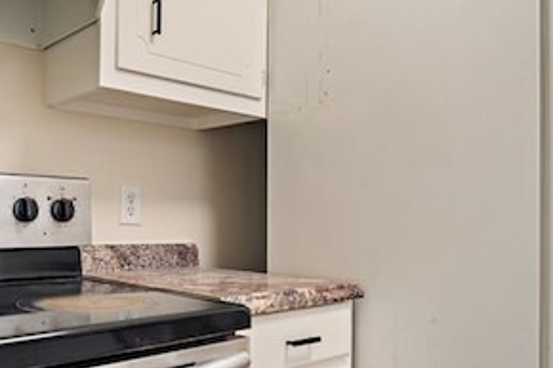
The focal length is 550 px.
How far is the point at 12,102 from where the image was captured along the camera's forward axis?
4.62 feet

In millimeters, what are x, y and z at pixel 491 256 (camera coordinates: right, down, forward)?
(444, 160, 1295)

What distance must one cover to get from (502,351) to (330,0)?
96 centimetres

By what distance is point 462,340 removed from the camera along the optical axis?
51.9 inches

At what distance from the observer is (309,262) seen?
159 cm

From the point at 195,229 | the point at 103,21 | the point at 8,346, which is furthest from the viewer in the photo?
the point at 195,229

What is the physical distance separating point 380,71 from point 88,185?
796 millimetres

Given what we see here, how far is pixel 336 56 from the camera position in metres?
1.57

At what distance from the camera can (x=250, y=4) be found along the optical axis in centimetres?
167

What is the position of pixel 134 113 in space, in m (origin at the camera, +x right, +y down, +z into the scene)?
(-0.44, -0.22, 1.66)

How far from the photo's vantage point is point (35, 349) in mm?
666

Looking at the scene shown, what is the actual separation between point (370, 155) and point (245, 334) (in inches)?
23.6

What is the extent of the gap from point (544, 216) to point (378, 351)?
49 cm

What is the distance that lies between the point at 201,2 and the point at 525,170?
882mm

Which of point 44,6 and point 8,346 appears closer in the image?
point 8,346

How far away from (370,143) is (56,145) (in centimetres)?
85

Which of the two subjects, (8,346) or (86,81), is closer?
(8,346)

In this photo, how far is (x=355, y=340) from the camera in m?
1.48

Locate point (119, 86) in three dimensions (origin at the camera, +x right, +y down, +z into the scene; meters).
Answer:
(-0.39, -0.24, 1.32)

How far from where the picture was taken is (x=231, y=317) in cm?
99

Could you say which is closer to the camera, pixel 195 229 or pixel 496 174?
pixel 496 174

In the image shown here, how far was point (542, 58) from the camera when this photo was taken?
129 cm

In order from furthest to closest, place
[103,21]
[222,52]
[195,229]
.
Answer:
[195,229] → [222,52] → [103,21]
